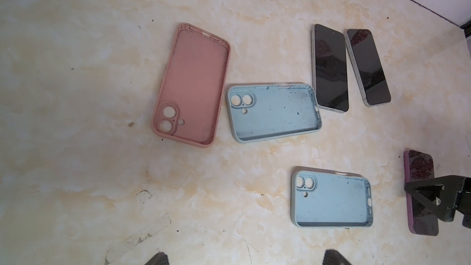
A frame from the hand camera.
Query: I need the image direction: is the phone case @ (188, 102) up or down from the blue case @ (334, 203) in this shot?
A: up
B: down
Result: A
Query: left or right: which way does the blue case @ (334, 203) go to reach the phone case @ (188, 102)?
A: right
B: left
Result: B
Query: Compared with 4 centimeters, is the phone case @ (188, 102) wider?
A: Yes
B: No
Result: A
